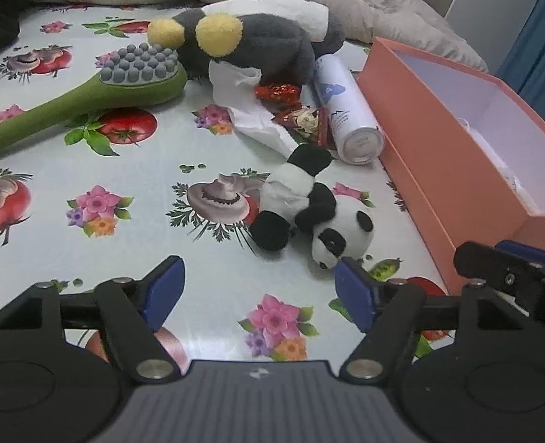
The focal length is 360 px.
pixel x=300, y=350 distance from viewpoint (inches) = 10
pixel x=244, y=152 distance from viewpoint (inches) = 15
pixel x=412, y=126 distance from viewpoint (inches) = 15
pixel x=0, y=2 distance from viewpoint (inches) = 14
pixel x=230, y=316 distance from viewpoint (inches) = 10
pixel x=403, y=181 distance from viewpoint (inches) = 16
